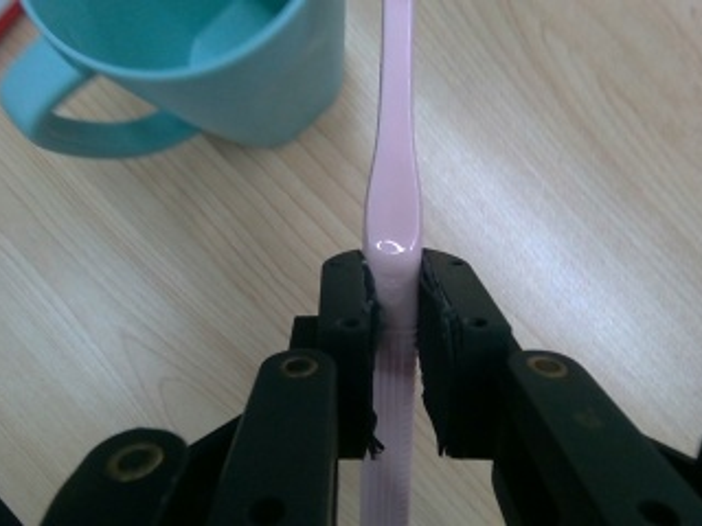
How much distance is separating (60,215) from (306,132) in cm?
12.5

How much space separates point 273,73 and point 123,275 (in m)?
0.139

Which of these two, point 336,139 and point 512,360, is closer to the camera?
point 512,360

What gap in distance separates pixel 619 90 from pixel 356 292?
184 mm

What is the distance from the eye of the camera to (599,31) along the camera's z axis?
8.14 inches

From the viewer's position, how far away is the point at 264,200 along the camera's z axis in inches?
8.59

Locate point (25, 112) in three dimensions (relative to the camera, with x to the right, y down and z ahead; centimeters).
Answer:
(-9.1, -4.2, 13.2)

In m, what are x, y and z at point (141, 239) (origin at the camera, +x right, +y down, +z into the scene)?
(-0.098, -0.011, 0.223)

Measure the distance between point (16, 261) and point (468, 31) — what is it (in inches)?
9.36

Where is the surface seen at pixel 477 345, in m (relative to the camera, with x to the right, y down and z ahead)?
(0.020, 0.013, 0.075)

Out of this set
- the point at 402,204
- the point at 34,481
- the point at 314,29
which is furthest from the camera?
the point at 34,481

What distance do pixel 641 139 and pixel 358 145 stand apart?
12.3 cm

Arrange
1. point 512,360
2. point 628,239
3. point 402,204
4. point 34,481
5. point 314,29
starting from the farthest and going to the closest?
point 34,481 > point 628,239 > point 314,29 > point 402,204 > point 512,360

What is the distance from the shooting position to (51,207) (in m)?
0.227

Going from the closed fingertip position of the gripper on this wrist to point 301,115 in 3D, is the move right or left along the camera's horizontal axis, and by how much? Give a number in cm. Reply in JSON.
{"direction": "left", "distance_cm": 2.8}

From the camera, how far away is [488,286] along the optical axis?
21.0 cm

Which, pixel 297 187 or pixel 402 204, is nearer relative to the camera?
pixel 402 204

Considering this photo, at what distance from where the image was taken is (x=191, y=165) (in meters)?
0.221

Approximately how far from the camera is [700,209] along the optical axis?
202 millimetres

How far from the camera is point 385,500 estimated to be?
0.103 meters

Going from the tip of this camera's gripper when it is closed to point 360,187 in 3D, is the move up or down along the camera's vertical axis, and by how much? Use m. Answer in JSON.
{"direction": "up", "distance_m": 0.040}

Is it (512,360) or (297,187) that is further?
(297,187)

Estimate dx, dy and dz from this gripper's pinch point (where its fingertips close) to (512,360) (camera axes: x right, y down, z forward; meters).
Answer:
(0.016, 0.009, -0.040)

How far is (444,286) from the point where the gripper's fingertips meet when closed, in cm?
2.6

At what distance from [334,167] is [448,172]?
0.051 metres

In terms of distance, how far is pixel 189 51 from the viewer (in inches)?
8.28

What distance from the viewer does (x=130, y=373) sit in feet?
0.732
